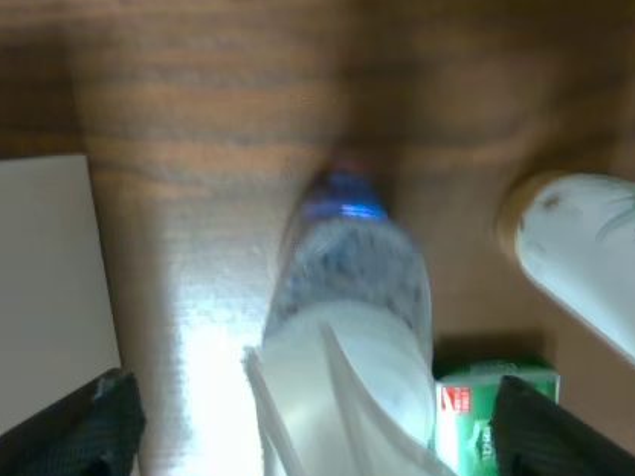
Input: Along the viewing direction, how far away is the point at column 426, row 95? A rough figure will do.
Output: roughly 9 inches
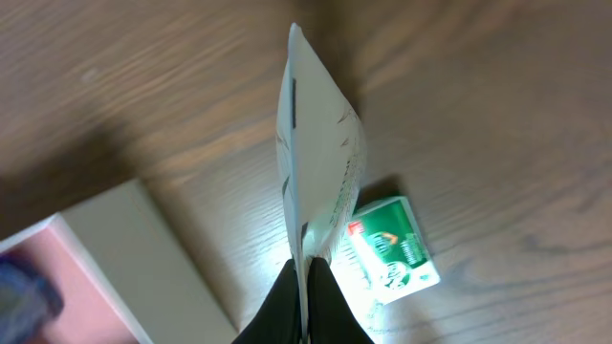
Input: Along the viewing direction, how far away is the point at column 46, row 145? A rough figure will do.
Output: roughly 11 inches
